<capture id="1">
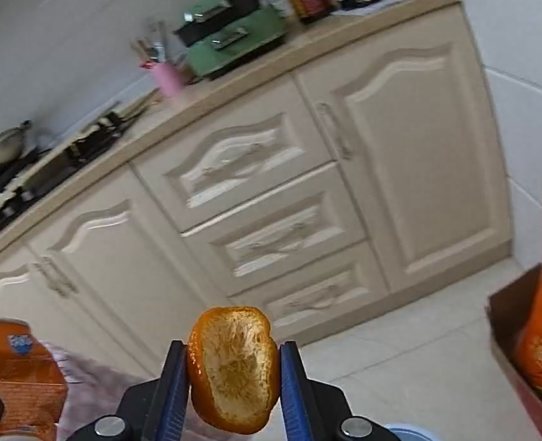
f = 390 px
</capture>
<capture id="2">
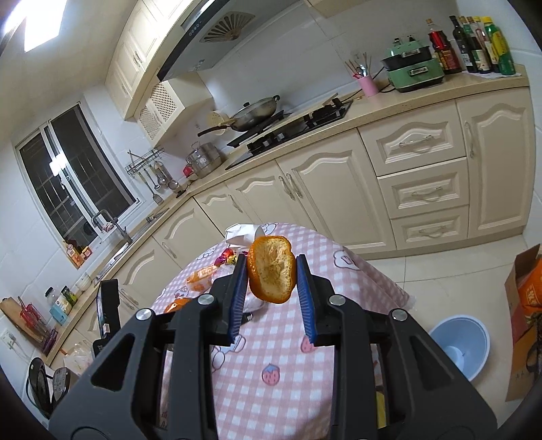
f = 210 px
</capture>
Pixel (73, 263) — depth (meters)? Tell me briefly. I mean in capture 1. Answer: The camera is 0.966 metres from pixel (73, 263).
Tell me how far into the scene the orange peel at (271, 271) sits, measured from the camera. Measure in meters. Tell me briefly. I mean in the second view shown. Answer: Roughly 0.118 metres.
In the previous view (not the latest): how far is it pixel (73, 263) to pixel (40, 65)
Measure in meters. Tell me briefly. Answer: 0.803 metres
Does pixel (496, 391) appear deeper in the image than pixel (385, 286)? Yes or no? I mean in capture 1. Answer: No
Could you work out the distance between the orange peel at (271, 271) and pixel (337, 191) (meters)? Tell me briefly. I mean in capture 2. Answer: Just about 0.847 metres.
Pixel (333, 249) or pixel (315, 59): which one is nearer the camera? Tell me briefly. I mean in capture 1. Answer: Closer: pixel (315, 59)
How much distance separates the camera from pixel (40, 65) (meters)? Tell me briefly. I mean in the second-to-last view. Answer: Roughly 1.195 metres.
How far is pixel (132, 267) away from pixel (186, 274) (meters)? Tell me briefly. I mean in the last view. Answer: ~0.804 metres
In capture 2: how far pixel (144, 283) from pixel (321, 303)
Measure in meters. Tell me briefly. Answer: 1.362 metres
